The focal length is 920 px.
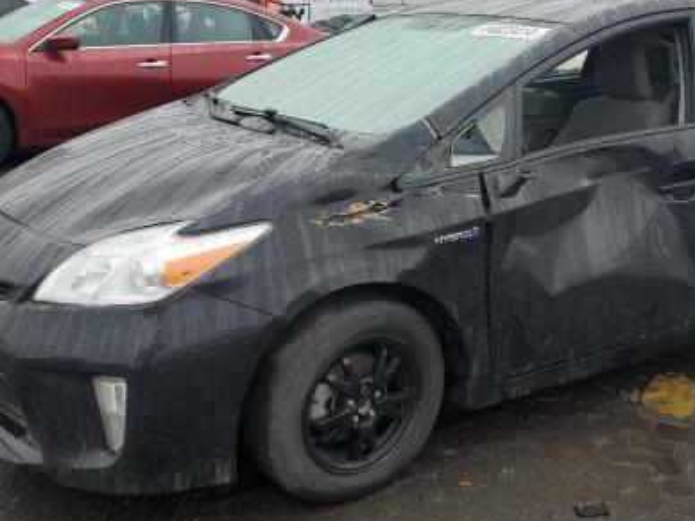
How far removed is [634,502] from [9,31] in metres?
6.93

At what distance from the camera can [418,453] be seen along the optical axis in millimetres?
3201

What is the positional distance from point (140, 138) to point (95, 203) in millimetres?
641

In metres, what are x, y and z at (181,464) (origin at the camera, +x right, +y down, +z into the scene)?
(-0.47, 0.58, 2.70)

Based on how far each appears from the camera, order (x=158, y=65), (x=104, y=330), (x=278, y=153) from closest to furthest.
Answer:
(x=104, y=330) < (x=278, y=153) < (x=158, y=65)

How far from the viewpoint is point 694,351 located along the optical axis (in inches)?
166

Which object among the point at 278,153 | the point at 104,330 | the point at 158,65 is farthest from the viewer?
the point at 158,65

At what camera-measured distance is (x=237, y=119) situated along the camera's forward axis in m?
3.53

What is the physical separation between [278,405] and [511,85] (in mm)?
1325

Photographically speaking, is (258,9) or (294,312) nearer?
(294,312)

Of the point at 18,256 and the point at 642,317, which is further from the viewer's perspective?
the point at 642,317

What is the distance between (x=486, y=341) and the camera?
3068mm

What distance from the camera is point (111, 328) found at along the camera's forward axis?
2.56m

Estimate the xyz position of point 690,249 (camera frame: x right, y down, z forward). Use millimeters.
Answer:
(1316, -40, 3440)

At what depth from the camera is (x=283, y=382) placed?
271 centimetres

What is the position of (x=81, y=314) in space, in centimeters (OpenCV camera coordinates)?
(-72, 14, 259)

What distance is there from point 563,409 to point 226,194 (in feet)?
5.60

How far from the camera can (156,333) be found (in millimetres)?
2553

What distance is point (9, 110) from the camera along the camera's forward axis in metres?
7.86

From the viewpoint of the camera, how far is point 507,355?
3.13m

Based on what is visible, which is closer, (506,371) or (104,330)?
(104,330)

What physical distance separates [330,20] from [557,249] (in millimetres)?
13744

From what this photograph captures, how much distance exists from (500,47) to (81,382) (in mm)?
1822
